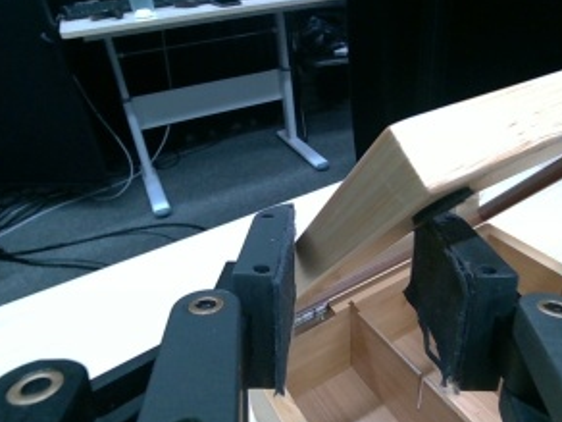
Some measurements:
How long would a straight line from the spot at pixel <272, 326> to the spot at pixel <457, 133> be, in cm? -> roughly 4.8 cm
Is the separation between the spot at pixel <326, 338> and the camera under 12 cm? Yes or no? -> no
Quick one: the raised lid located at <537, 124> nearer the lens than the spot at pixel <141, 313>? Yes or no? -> yes
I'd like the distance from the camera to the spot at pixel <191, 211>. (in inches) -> roughly 72.9 in
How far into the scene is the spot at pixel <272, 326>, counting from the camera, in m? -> roughly 0.078 m
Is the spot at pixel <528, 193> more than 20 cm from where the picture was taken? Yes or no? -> yes
